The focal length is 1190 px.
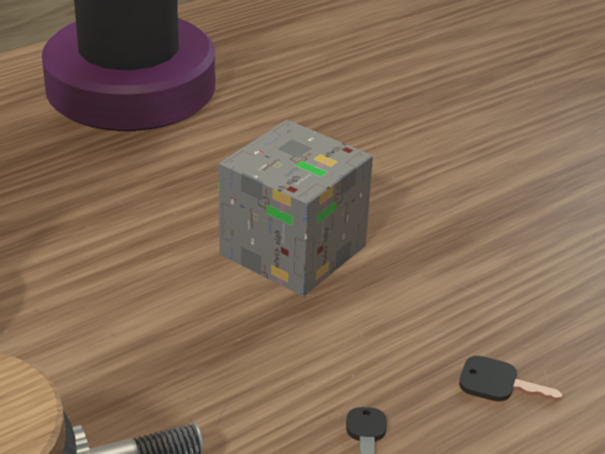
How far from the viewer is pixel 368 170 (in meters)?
0.673

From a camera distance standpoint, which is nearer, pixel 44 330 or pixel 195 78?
pixel 44 330

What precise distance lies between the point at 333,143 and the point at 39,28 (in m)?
0.590

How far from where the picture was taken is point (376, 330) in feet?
2.125

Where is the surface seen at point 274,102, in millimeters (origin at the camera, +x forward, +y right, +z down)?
(844, -20, -88)

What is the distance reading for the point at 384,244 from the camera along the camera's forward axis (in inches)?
28.01

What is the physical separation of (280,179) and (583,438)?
0.208 meters

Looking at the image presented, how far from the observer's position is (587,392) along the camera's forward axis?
613 millimetres

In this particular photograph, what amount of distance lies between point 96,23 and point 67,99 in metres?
0.056

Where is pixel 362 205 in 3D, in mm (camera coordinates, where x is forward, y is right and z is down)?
(684, 34, -12)

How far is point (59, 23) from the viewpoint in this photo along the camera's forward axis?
1.189 meters

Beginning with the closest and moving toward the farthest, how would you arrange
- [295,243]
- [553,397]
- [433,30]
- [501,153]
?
[553,397] → [295,243] → [501,153] → [433,30]

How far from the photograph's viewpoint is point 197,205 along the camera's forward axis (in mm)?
738

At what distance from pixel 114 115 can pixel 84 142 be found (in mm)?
27

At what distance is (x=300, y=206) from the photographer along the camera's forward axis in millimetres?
635

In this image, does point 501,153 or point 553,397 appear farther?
point 501,153

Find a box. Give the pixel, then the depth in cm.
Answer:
(294, 205), 63.8 cm

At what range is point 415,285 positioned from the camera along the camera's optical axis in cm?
68.1
